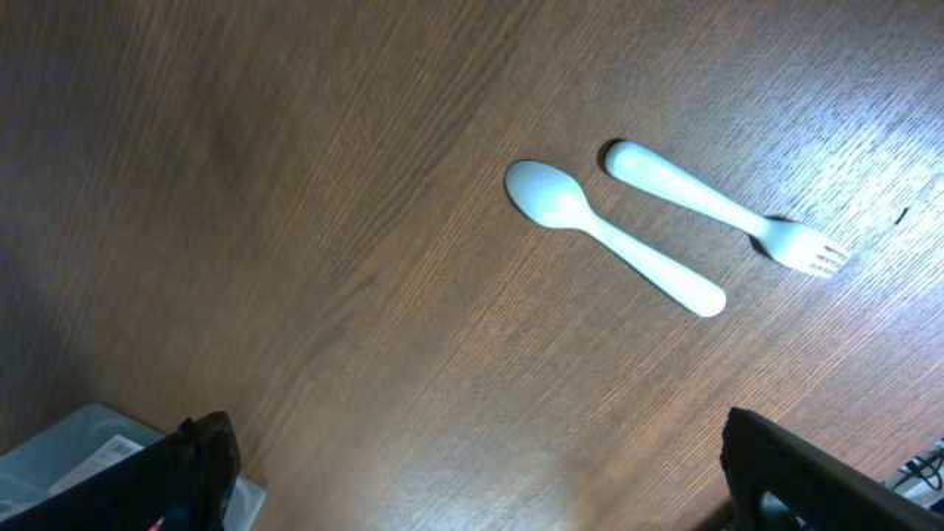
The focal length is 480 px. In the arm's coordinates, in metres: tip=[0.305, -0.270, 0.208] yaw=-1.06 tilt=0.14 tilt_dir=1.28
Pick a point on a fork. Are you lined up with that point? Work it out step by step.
Fork: pixel (801, 248)
Going straight down, the gripper lands at: (503, 208)
Offset right in the picture: about 0.175 m
Offset up in the picture: about -0.015 m
Picture right, in the arm's axes = (cos(yaw), sin(yaw)) = (cos(-1.06), sin(-1.06)) = (0.489, -0.872)
Picture up, in the arm's axes = (-sin(yaw), cos(yaw)) = (0.872, 0.489)
Move = offset right * picture right + offset up * picture up = 0.175 * (0.489, -0.872) + (-0.015) * (0.872, 0.489) = (0.072, -0.160) m
Target = tip + move = (0.305, -0.270) + (0.072, -0.160) = (0.377, -0.430) m
Distance to move = sqrt(0.072^2 + (-0.160)^2) = 0.175 m
Lined up (within 0.02 m)? 0.175 >= 0.02, so no
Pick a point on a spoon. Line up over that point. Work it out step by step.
Spoon: pixel (546, 192)
Going straight down, the gripper lands at: (503, 208)
Offset right in the picture: about 0.024 m
Offset up in the picture: about 0.013 m
Picture right, in the arm's axes = (cos(yaw), sin(yaw)) = (cos(-1.06), sin(-1.06)) = (0.489, -0.872)
Picture up, in the arm's axes = (-sin(yaw), cos(yaw)) = (0.872, 0.489)
Move = offset right * picture right + offset up * picture up = 0.024 * (0.489, -0.872) + 0.013 * (0.872, 0.489) = (0.023, -0.015) m
Target = tip + move = (0.305, -0.270) + (0.023, -0.015) = (0.328, -0.285) m
Distance to move = sqrt(0.023^2 + (-0.015)^2) = 0.027 m
Already lined up (within 0.02 m)? 0.027 >= 0.02, so no
